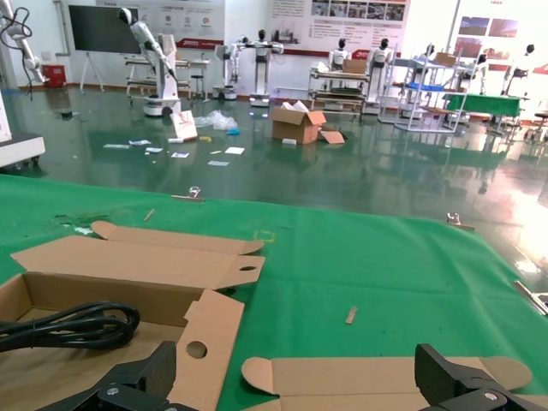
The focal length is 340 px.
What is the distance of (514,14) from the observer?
474.0 cm

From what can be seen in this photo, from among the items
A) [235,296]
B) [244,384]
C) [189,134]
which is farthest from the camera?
[189,134]

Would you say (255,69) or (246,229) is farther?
(255,69)

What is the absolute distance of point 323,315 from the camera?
1.430 ft

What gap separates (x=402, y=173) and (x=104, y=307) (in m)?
3.345

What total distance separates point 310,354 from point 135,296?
21.4cm

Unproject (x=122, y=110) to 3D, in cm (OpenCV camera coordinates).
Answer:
(-223.3, -141.3, 486.7)

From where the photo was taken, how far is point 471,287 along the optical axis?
50.8 cm

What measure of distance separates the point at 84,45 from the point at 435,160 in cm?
562.8

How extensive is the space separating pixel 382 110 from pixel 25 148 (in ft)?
15.649

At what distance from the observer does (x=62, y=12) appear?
5.354m

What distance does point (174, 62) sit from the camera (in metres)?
4.473

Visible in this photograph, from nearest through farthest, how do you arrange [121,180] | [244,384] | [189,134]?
[244,384], [121,180], [189,134]

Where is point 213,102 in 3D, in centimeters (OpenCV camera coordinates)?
(-105.6, -178.8, 568.6)

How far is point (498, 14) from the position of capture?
477.9 cm

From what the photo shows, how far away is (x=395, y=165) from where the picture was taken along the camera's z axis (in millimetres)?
3535

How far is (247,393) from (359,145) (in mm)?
4075

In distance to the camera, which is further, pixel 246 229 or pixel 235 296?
pixel 246 229

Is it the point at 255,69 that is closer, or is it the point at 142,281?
the point at 142,281

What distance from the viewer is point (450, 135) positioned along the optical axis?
15.528 feet

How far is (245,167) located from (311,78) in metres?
2.978

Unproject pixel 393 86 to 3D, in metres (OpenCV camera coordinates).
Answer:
(1.878, -1.943, 5.331)

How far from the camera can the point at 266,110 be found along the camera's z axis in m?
5.564
